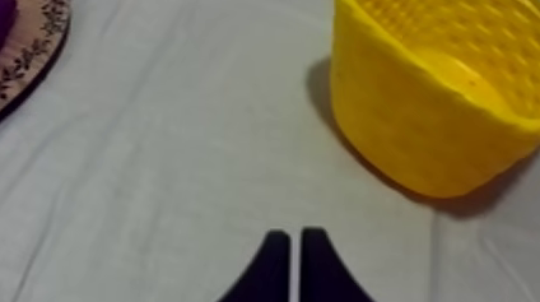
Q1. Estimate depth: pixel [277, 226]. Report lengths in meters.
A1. 0.301 meters

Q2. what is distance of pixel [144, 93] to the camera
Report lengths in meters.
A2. 0.348 meters

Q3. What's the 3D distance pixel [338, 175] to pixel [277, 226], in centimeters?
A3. 6.3 centimeters

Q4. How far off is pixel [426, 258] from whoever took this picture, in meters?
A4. 0.307 meters

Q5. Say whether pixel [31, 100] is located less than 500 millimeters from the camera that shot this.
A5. yes

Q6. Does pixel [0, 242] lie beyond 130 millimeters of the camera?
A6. yes

